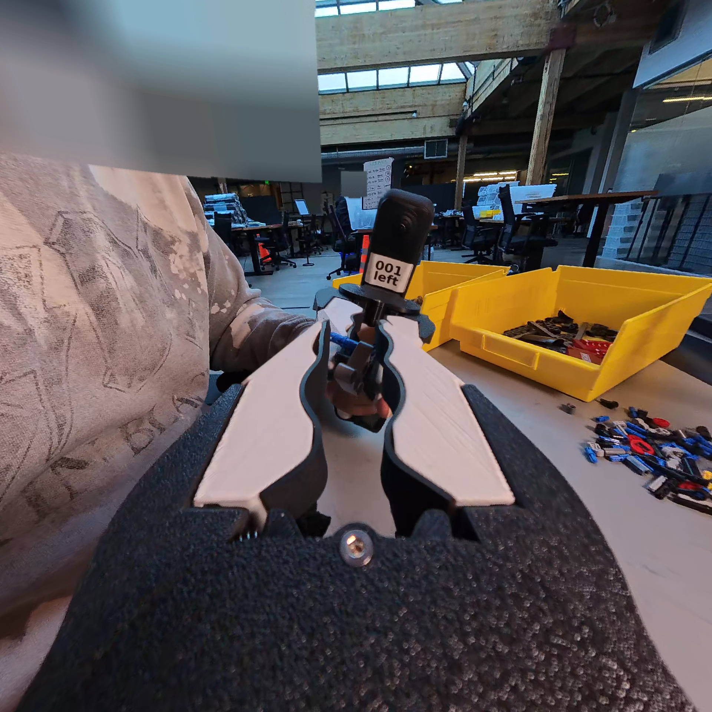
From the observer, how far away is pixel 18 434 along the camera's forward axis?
0.476 ft

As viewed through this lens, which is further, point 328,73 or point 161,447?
point 328,73

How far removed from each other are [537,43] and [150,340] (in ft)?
20.072

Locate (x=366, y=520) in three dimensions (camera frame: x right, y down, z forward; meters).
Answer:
(0.008, 0.122, 0.222)

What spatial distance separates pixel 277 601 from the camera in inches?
1.79

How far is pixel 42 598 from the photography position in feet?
0.515

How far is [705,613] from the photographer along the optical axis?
162mm

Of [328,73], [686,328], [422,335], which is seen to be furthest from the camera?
[328,73]

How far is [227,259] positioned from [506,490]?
423 mm

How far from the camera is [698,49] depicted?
340.0 cm

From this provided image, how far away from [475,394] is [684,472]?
10.69 inches

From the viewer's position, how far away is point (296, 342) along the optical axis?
0.117 metres

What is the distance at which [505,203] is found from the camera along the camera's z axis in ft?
10.259

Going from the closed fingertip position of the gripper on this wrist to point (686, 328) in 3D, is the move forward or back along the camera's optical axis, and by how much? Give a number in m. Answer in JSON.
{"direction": "forward", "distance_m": 0.273}

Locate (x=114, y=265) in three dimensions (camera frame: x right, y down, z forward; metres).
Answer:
(-0.167, -0.062, 0.206)

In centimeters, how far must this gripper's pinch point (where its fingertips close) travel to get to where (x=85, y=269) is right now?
17.5

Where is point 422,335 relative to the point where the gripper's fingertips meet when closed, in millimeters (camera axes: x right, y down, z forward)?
(45, 0, 50)

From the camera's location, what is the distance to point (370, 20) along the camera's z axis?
3985mm

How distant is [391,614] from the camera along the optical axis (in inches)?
1.74

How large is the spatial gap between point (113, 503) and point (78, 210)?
0.186 m

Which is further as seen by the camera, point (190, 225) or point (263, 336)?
point (263, 336)

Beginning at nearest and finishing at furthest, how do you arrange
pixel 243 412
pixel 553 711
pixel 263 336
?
pixel 553 711 < pixel 243 412 < pixel 263 336

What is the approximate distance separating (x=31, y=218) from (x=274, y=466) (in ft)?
0.677

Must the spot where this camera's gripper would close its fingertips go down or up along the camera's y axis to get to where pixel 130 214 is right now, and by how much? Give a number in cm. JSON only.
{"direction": "up", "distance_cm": 9.6}

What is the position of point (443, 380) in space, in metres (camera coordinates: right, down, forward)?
(0.029, 0.008, 0.097)

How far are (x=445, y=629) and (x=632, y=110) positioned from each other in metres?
7.189

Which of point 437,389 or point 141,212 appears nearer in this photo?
point 437,389
